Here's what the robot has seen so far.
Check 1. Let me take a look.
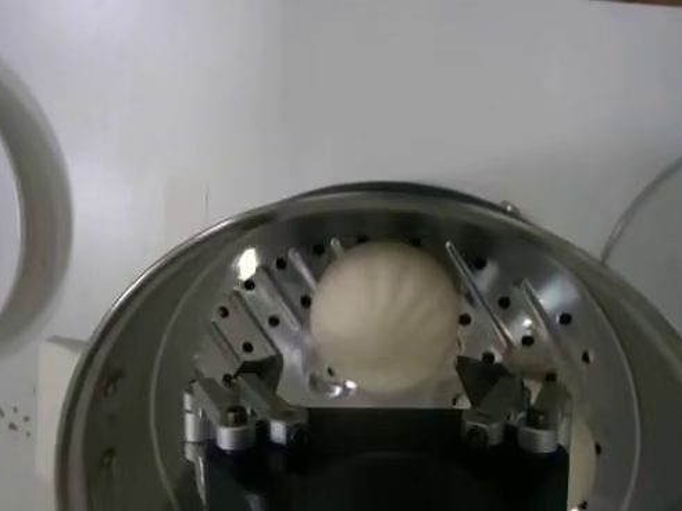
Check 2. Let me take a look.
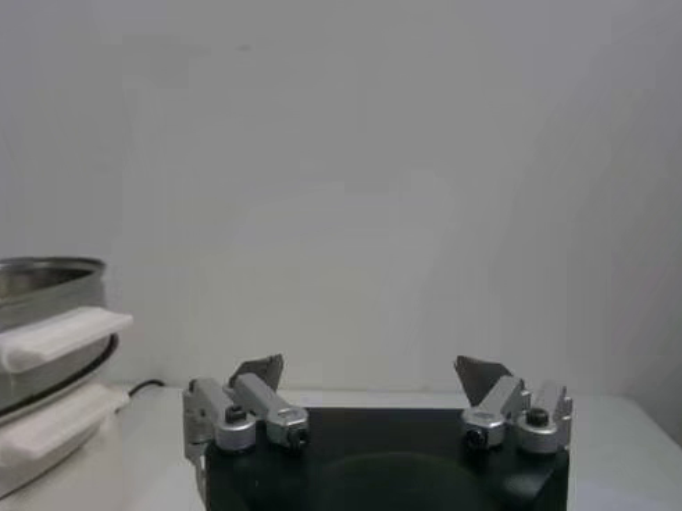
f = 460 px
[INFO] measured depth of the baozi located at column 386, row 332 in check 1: 20.6 cm
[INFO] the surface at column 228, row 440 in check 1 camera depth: 14.4 cm
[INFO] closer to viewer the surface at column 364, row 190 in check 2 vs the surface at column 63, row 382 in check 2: the surface at column 63, row 382 in check 2
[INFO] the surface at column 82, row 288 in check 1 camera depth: 43.8 cm
